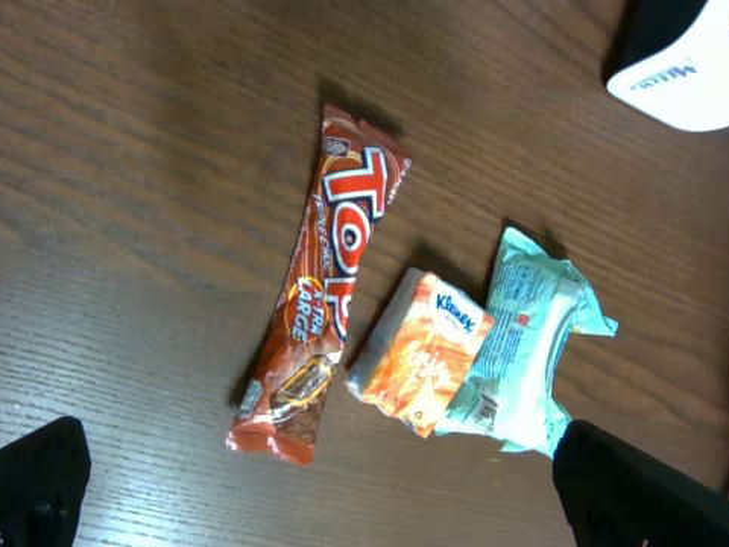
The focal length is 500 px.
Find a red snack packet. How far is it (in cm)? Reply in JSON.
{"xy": [363, 166], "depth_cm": 22.6}
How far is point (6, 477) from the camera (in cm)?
7.5
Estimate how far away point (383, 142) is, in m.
0.239
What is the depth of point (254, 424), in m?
0.243
